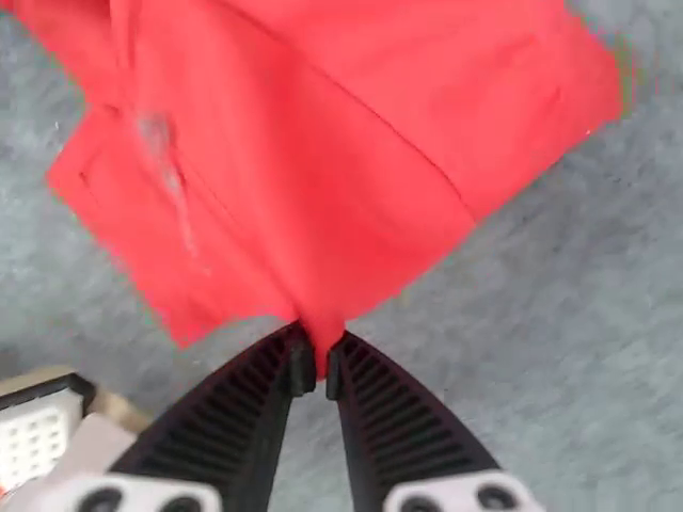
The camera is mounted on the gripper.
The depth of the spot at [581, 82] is 21.1 cm.
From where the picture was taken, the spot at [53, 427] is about 24.5 cm away.
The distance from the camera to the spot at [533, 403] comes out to 28.4 cm.
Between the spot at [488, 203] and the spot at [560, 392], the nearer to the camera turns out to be the spot at [488, 203].
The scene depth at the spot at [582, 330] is 26.9 cm.
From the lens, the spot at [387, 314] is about 25.5 cm away.
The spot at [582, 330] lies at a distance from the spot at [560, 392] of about 4.1 cm.
